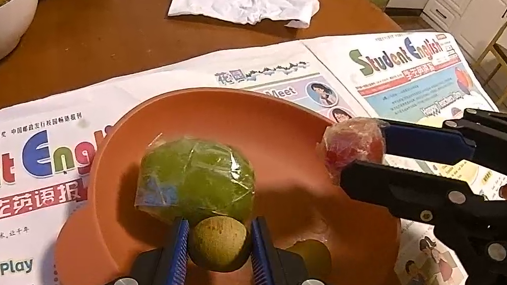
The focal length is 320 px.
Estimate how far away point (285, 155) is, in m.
0.184
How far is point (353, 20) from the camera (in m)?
0.334
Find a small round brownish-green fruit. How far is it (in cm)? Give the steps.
Pixel: (219, 243)
Endpoints: (219, 216), (219, 272)
Span in pixels = 272 − 216 = 56 px
Physical span ≈ 2.1 cm
Distance = focal length × physical span / span in pixels = 320 × 2.1 / 56 = 12.0 cm
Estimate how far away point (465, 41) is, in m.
2.112
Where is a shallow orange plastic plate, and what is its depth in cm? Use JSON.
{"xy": [269, 128], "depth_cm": 18.5}
